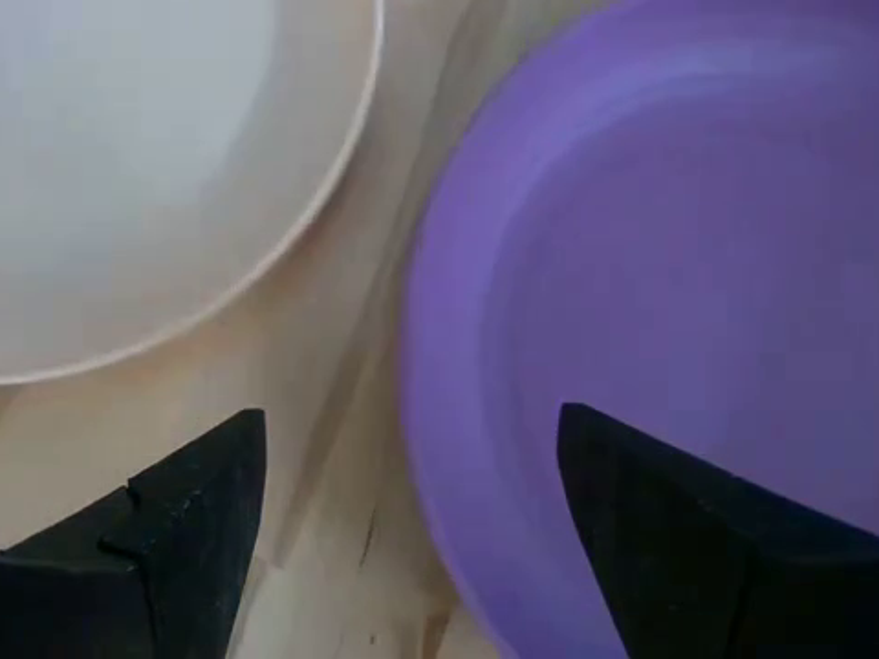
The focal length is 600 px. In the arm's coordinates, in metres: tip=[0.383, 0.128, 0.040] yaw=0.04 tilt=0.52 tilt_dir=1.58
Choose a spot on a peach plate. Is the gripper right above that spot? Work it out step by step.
Peach plate: pixel (35, 165)
Where the gripper would land: (400, 431)
Offset right in the picture ≈ -0.095 m
Offset up in the picture ≈ 0.069 m
Picture right, in the arm's axes = (cos(yaw), sin(yaw)) = (cos(0.04), sin(0.04)) = (0.999, 0.040)
Picture up, in the arm's axes = (-sin(yaw), cos(yaw)) = (-0.040, 0.999)
Move = offset right × picture right + offset up × picture up = -0.095 × (0.999, 0.040) + 0.069 × (-0.040, 0.999) = (-0.098, 0.065) m
New position = tip + move = (0.383, 0.128) + (-0.098, 0.065) = (0.285, 0.193) m
Length of the move = √((-0.098)² + 0.065²) = 0.118 m
Lined up (within 0.02 m)? 0.118 ≥ 0.02, so no
